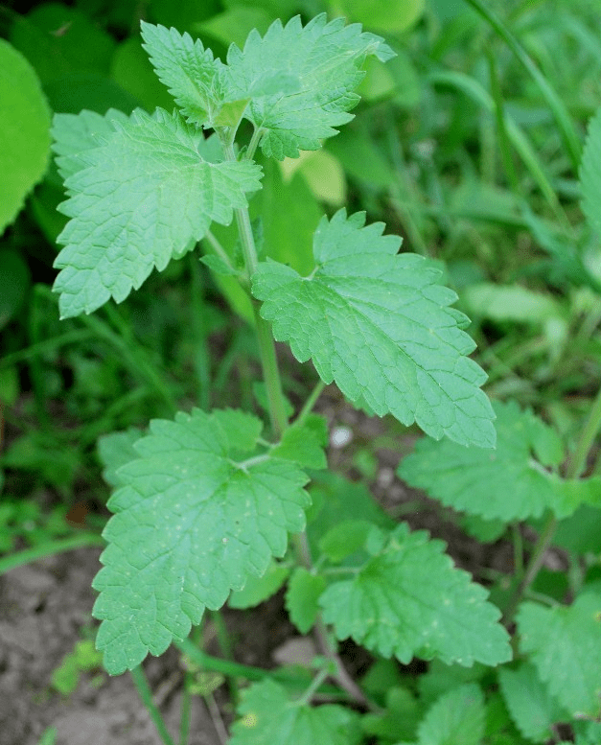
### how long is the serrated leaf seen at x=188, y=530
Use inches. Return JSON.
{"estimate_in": 2.5}

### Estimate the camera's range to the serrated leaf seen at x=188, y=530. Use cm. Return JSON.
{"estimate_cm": 23.6}

